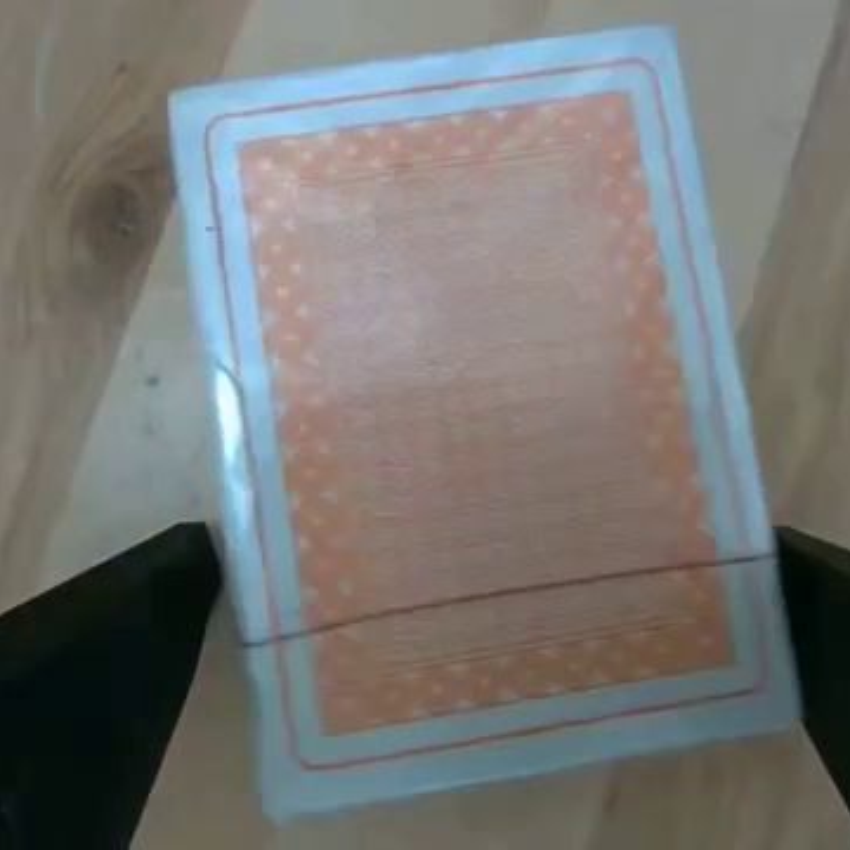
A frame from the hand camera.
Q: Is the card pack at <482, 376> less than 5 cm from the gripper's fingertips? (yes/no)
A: yes
